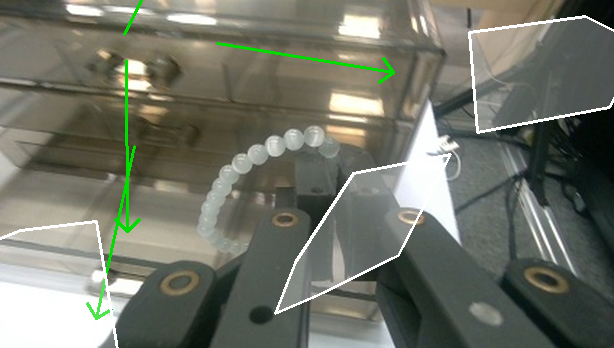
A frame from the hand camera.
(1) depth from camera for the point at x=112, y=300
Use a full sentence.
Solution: Measured from the camera, the point at x=112, y=300 is 0.154 meters away.
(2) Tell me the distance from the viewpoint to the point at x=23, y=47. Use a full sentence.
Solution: Relative to the camera, the point at x=23, y=47 sits at a depth of 0.134 meters.
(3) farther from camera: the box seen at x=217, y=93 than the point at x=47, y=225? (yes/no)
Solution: no
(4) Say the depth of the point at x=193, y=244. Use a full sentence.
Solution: The point at x=193, y=244 lies at roughly 0.173 meters from the camera.
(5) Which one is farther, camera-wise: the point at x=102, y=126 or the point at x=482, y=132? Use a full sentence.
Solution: Seen from the camera, of the point at x=102, y=126 and the point at x=482, y=132 the further one is the point at x=482, y=132.
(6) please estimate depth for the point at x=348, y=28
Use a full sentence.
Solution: The camera is separated from the point at x=348, y=28 by 0.122 meters.
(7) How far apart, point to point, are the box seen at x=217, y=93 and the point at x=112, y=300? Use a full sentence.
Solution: The point at x=112, y=300 lies at a distance from the box seen at x=217, y=93 of about 0.114 meters.
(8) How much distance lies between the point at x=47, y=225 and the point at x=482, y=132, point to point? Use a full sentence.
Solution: The Euclidean distance from the point at x=47, y=225 to the point at x=482, y=132 measures 1.506 meters.
